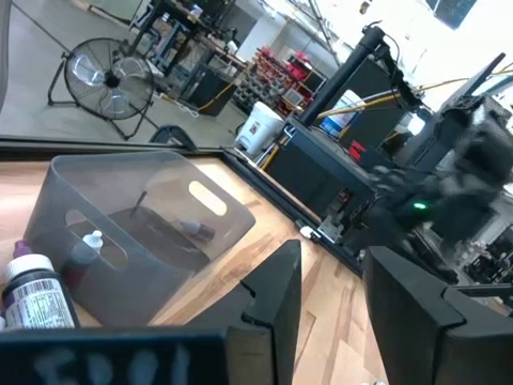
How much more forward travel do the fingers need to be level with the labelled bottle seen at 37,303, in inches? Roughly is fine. The labelled bottle seen at 37,303: 3 in.
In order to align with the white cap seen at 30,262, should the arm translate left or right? Left!
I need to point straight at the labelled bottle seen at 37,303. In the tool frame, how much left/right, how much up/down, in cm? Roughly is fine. It's 17 cm to the left and 8 cm down in the gripper's frame.
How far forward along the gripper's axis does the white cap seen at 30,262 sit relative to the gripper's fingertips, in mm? Around 101 mm to go.
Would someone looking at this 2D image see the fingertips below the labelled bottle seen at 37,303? No.
